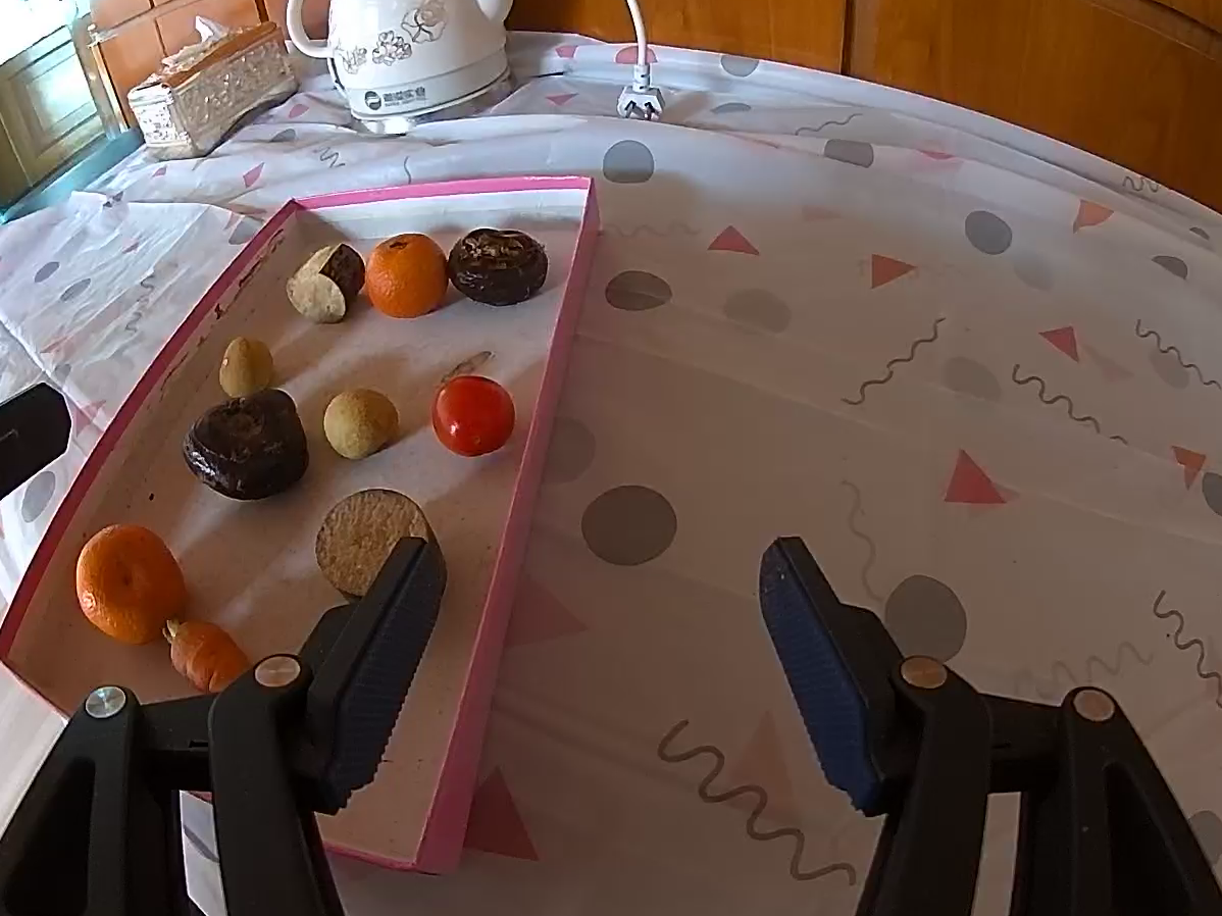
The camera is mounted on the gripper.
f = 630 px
Width across the red tomato, please. Give it in m. Reply in plain English.
Roughly 0.029 m.
Which has more distance from the camera: the white kettle or the dark wrinkled fruit seen at 246,447? Reply in plain English.
It's the white kettle.
